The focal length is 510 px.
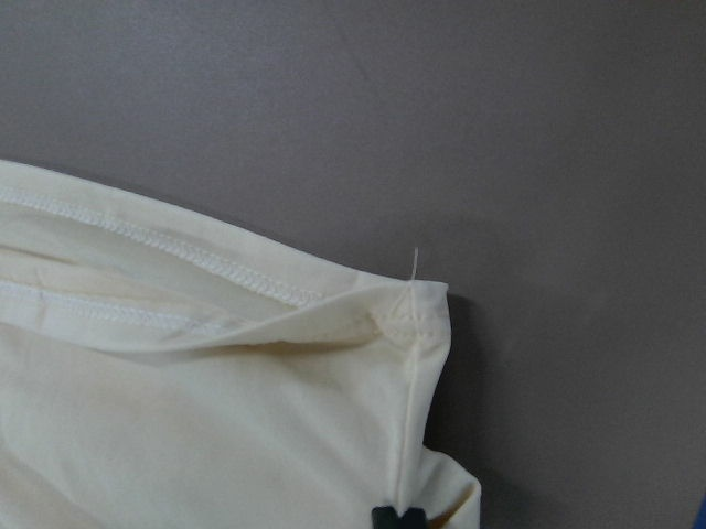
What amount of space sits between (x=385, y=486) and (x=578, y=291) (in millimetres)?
96

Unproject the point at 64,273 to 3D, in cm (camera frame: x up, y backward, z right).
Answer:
(-0.5, -22.2, -12.6)

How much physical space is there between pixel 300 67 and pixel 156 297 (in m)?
0.11

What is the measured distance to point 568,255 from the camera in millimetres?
184

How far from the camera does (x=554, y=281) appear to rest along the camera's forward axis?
185 mm

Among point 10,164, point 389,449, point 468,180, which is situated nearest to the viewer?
point 389,449

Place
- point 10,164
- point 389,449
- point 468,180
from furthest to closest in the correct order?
point 10,164
point 468,180
point 389,449

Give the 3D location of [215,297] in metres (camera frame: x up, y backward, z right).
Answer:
(-0.014, -0.205, -0.056)

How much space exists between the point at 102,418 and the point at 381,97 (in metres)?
0.17

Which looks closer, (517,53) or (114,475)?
(517,53)

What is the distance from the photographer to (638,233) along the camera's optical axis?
17.8cm

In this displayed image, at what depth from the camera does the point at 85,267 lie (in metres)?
0.22

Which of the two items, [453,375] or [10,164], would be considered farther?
[10,164]

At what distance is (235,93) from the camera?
8.34 inches

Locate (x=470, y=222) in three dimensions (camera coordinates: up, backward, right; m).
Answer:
(0.015, -0.192, 0.044)

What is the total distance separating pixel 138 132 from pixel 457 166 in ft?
0.45

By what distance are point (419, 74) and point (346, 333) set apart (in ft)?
0.34

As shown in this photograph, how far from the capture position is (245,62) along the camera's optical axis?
0.690 ft

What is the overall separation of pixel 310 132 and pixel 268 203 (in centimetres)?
3.3

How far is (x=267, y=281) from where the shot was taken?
0.20 metres

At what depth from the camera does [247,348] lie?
20.0 centimetres

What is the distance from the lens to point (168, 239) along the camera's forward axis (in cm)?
21.2

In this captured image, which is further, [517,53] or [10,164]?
[10,164]
